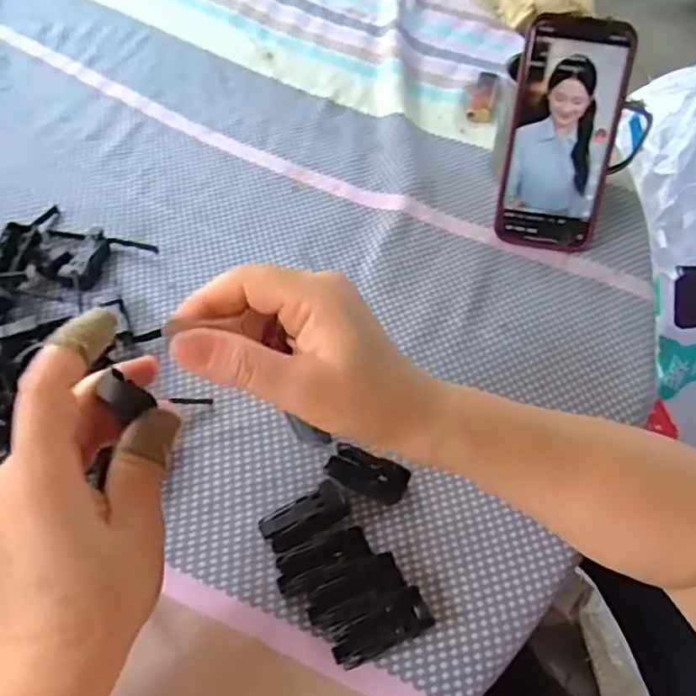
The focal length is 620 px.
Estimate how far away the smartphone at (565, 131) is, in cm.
45.5
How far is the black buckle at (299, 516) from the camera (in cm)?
32.9
